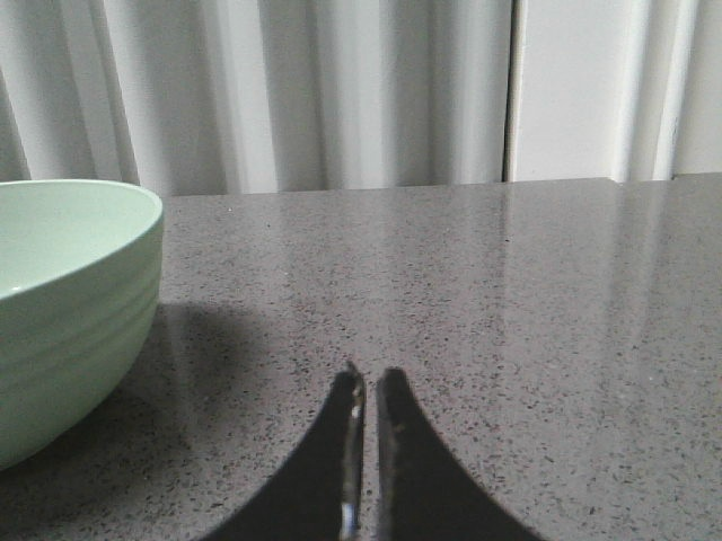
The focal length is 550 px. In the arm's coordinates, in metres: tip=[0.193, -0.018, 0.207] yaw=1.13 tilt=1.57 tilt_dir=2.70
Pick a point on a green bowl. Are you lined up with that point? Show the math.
Green bowl: at (79, 239)
Going straight down, the gripper lands: below the image
Gap right in the image ≈ -0.167 m
Gap up in the image ≈ 0.211 m
Image right, in the arm's axes = (cos(yaw), sin(yaw)) = (cos(1.13), sin(1.13)) = (0.427, 0.904)
Image up, in the arm's axes = (-sin(yaw), cos(yaw)) = (-0.904, 0.427)
Move = gap right * image right + gap up * image up = -0.167 * (0.427, 0.904) + 0.211 * (-0.904, 0.427) = (-0.262, -0.061) m
Target = tip + move = (0.193, -0.018) + (-0.262, -0.061) = (-0.069, -0.079) m
Length of the move = sqrt((-0.262)^2 + (-0.061)^2) = 0.269 m
Lined up (within 0.02 m)? 0.269 >= 0.02, so no
